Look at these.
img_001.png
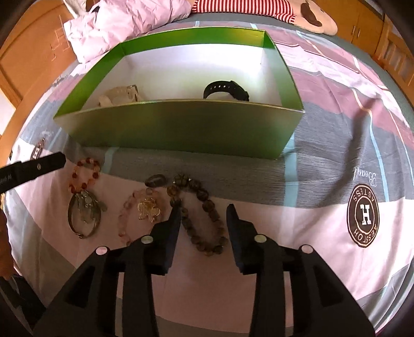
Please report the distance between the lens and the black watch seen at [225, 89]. Seen from the camera, the black watch seen at [225, 89] lies at a depth of 18.6 cm.
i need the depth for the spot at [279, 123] The depth of the spot at [279, 123] is 10.7 cm.
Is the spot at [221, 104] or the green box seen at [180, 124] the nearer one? Between the green box seen at [180, 124] and the spot at [221, 104], the nearer to the camera turns out to be the spot at [221, 104].
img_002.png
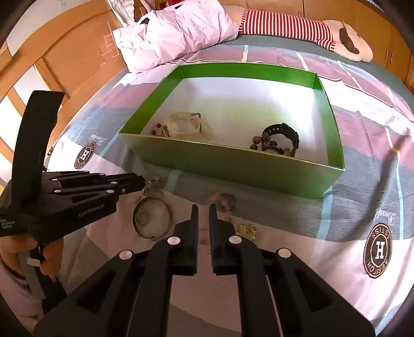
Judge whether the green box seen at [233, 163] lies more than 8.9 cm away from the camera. yes
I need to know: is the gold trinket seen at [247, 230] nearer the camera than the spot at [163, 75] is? yes
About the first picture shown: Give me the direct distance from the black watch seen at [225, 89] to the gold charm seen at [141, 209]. Between the black watch seen at [225, 89] and the gold charm seen at [141, 209], the distance is 17.2 cm.
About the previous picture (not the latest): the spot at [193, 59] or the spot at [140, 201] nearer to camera Between the spot at [193, 59] and the spot at [140, 201], the one closer to the camera is the spot at [140, 201].
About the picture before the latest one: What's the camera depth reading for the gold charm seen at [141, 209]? The gold charm seen at [141, 209] sits 14.6 cm from the camera.
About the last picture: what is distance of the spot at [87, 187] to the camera The spot at [87, 187] sits 11.3 cm from the camera.
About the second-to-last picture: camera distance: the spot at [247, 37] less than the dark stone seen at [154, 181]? no
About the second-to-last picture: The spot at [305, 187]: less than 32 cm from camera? yes
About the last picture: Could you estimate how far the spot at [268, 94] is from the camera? Seen from the camera, the spot at [268, 94] lies at a depth of 26.9 cm.
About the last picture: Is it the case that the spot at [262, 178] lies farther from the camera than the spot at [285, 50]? no
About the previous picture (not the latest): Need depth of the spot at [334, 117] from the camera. The camera is separated from the spot at [334, 117] by 17.3 cm.
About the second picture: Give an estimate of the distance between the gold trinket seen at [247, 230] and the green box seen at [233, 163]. The distance separating the gold trinket seen at [247, 230] and the green box seen at [233, 163] is roughly 7.6 cm.
